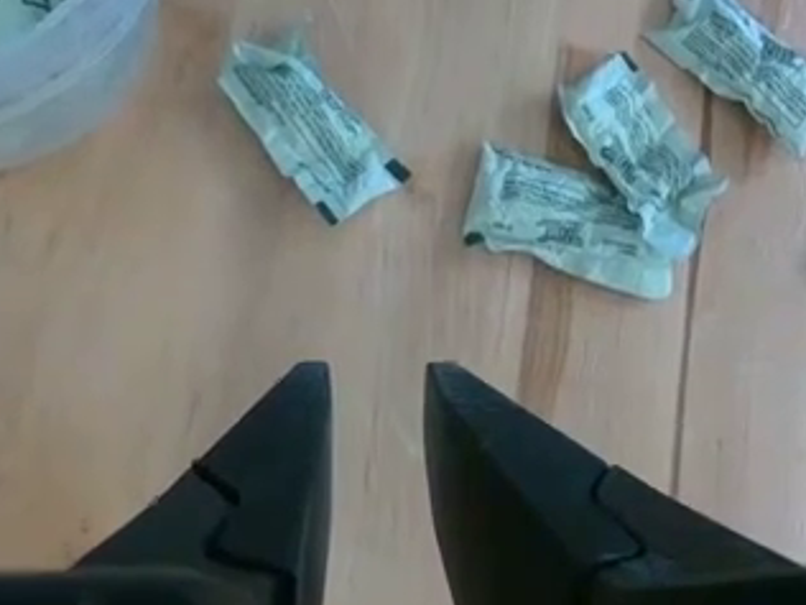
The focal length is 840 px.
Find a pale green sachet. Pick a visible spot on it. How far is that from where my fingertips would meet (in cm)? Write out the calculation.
Where the fingertips would meet: at (394, 408), depth ≈ 10.9 cm
Pale green sachet: at (544, 215), depth ≈ 21.0 cm
Forward = object depth − fingertip depth = 21.0 − 10.9 = 10.1 cm
Right of the fingertips ≈ 4.8 cm
Down from the fingertips ≈ -3.1 cm
Distance = √(forward² + right² + down²) = √(10.1² + 4.8² + (-3.1)²) = 11.6 cm
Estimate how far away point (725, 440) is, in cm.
21.6
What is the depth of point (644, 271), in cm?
21.3
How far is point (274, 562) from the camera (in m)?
0.061
